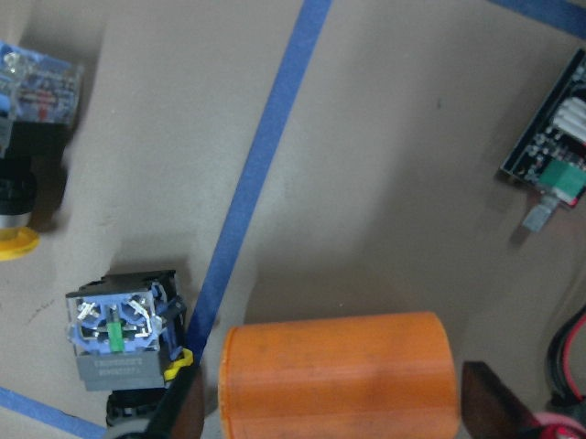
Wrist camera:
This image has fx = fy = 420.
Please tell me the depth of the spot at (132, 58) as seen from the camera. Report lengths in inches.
6.6 inches
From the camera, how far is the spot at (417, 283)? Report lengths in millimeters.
178 millimeters
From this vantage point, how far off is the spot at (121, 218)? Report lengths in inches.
7.1 inches
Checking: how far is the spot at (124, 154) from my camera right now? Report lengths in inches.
6.9 inches
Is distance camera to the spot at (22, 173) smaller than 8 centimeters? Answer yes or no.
no
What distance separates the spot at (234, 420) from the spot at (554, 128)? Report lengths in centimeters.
15.5 centimeters
